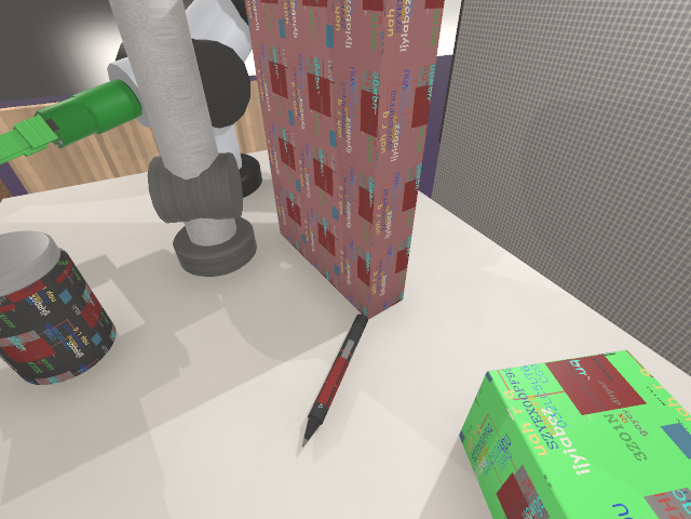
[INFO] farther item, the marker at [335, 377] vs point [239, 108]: point [239, 108]
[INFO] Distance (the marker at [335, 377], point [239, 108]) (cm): 42.5
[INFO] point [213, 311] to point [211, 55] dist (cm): 34.0
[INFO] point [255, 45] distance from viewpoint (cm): 34.5
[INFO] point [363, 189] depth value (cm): 28.4
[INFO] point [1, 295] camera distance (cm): 24.9
